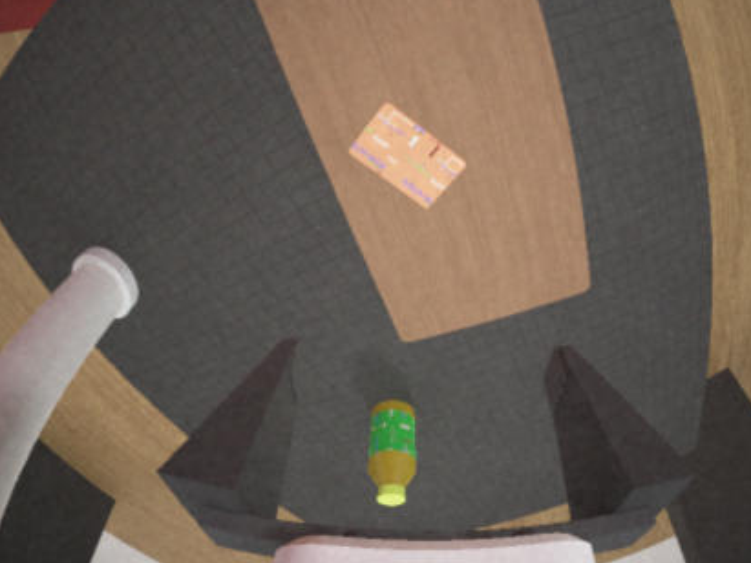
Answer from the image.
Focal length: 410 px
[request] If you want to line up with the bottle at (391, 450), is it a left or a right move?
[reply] left
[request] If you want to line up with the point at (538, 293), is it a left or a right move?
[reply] right
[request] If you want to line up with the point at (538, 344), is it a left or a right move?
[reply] right
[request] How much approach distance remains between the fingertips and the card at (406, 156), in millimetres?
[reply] 236
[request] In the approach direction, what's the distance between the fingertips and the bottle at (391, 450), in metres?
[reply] 0.162
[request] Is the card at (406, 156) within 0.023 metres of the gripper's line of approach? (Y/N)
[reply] Y
